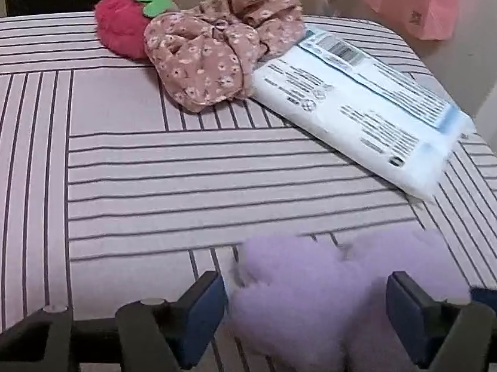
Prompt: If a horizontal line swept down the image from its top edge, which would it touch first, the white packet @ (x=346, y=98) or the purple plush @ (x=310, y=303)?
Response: the white packet

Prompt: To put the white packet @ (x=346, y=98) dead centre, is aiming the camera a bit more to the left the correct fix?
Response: no

